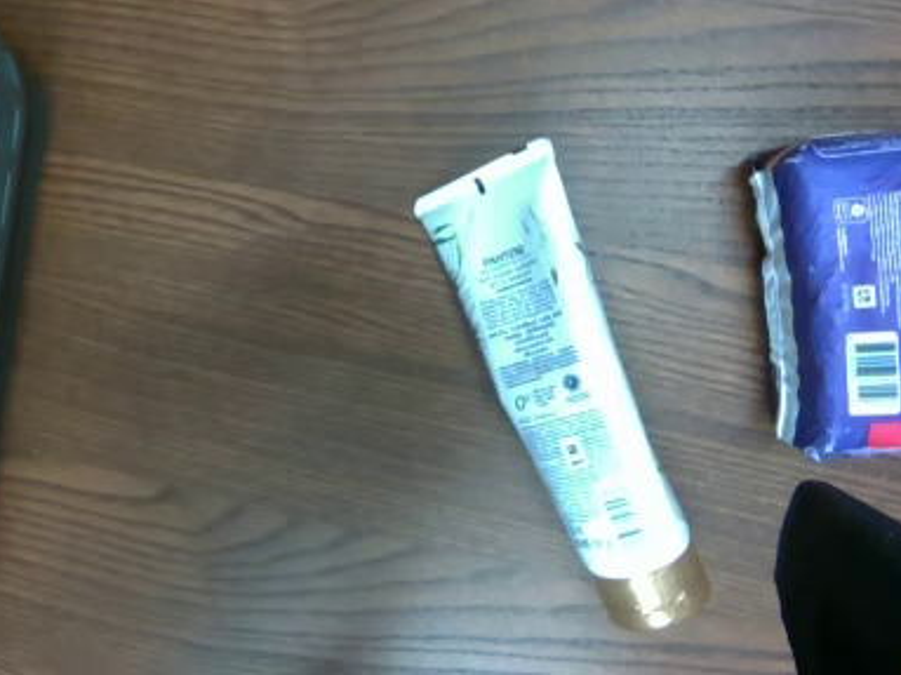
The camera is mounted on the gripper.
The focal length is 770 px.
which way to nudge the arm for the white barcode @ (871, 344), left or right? right
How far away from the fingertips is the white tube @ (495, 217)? approx. 10.4 inches
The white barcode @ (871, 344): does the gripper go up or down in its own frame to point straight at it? down
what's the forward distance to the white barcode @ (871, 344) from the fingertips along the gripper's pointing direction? approx. 7.2 inches
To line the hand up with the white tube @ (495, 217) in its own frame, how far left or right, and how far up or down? 2.3 inches right, then 2.6 inches down
